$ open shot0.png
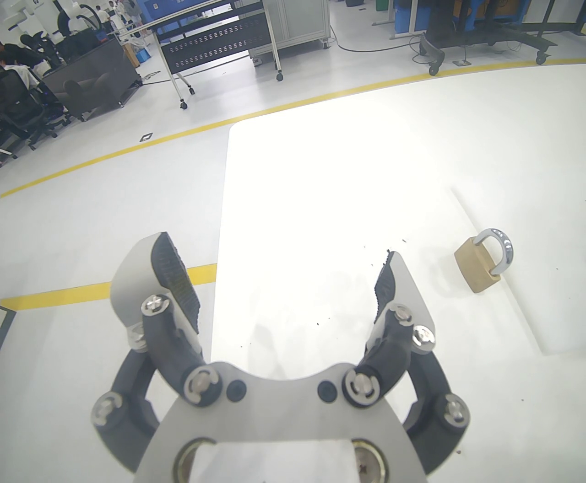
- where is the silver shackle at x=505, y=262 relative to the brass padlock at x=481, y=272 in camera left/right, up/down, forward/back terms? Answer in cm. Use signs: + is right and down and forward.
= +0.7, -1.1, -1.8
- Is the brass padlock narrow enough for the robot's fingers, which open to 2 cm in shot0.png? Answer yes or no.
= No
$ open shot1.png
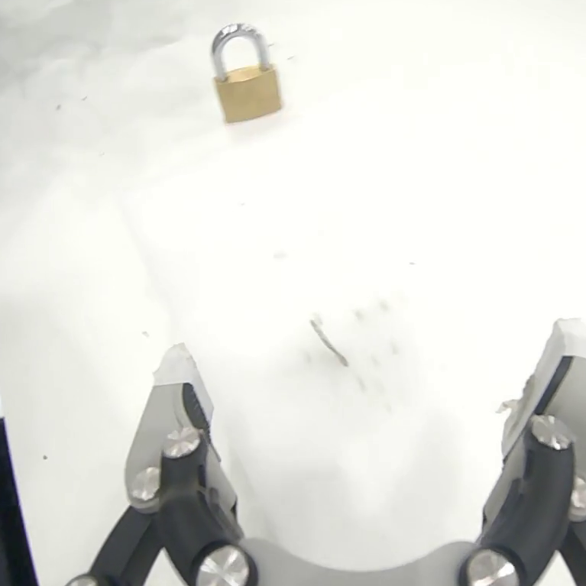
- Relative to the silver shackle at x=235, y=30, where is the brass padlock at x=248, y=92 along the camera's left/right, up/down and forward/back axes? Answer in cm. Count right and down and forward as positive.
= +0.4, +3.0, +2.3
